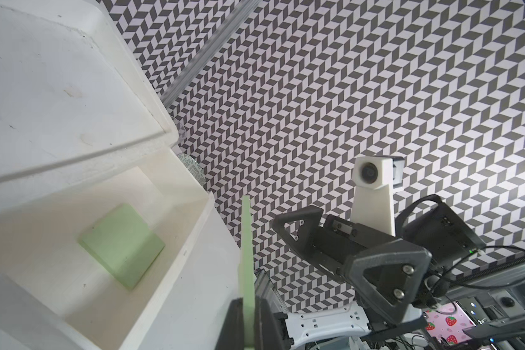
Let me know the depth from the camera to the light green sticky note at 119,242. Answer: The depth is 25.7 centimeters.
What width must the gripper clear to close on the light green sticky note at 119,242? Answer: Best guess: 8.0 centimeters.
